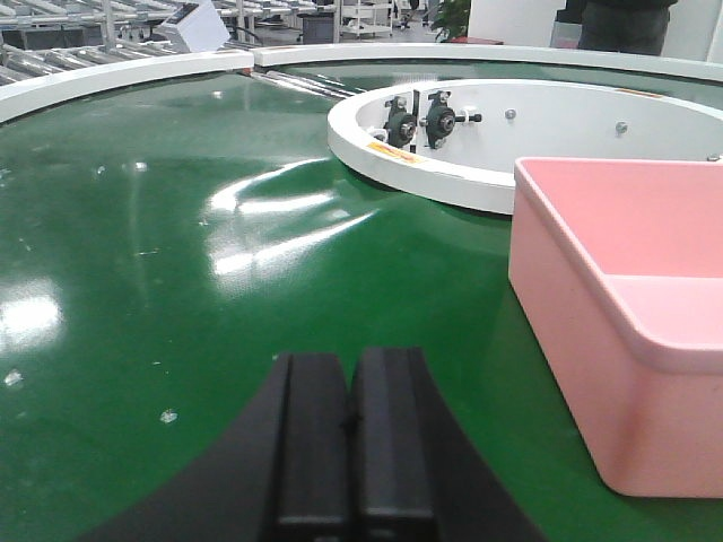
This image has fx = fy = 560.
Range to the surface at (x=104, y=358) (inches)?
14.4 in
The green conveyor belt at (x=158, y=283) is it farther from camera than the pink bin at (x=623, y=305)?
yep
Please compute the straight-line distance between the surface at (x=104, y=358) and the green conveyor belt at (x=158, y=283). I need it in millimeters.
95 mm
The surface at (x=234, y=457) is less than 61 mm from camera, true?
nope
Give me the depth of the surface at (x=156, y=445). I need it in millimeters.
304 mm
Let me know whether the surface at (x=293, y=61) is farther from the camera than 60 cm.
yep
